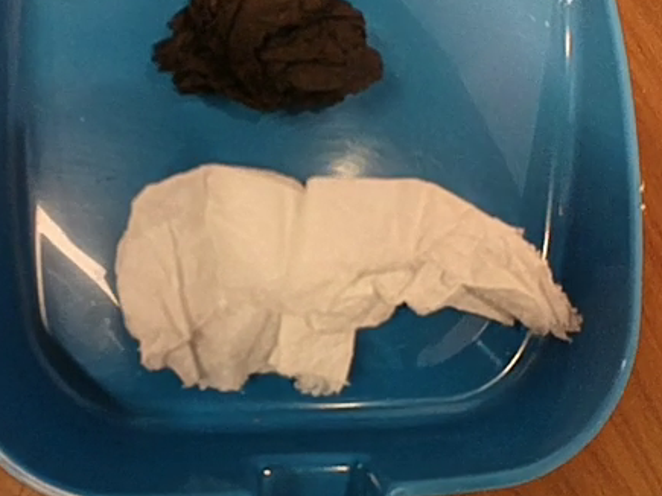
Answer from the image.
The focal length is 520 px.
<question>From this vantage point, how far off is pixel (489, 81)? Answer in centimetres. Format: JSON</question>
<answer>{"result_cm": 9.6}</answer>
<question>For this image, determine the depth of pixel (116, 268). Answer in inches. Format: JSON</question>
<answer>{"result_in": 3.0}</answer>
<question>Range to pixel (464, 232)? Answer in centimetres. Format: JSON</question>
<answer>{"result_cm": 8.2}</answer>
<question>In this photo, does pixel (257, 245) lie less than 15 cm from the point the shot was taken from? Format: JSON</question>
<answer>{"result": true}</answer>
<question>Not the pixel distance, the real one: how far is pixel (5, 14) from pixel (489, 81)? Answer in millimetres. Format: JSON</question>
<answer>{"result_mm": 92}</answer>
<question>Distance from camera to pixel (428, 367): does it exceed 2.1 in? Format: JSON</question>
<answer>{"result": true}</answer>
